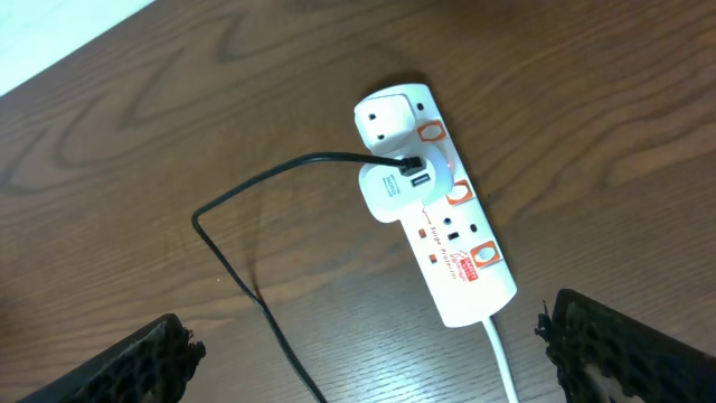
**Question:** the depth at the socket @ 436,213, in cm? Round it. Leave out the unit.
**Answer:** 30

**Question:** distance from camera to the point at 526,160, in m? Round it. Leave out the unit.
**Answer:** 0.31

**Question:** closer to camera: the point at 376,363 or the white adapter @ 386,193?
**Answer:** white adapter @ 386,193

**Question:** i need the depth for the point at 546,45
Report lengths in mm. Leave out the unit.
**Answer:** 305

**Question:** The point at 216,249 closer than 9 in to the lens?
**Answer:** No

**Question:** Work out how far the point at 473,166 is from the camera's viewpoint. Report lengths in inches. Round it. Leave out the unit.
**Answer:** 12

